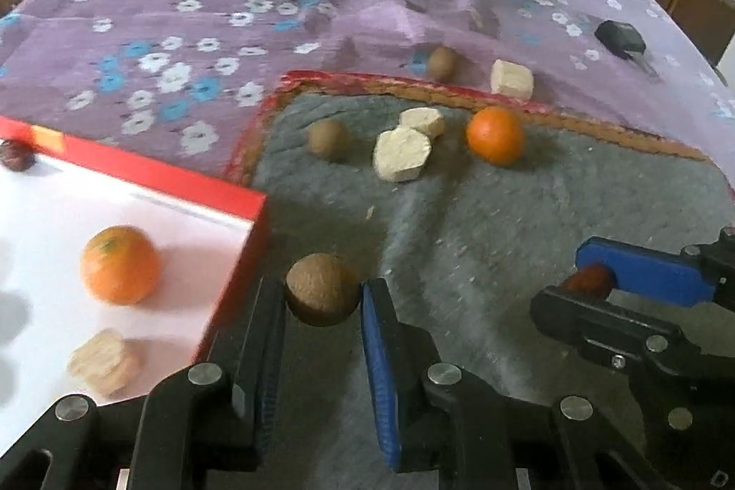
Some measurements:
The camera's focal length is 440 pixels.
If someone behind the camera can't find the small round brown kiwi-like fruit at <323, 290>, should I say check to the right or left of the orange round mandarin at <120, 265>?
right

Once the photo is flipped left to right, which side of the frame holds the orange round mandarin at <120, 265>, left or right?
right

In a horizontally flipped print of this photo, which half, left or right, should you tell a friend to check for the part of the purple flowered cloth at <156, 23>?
right

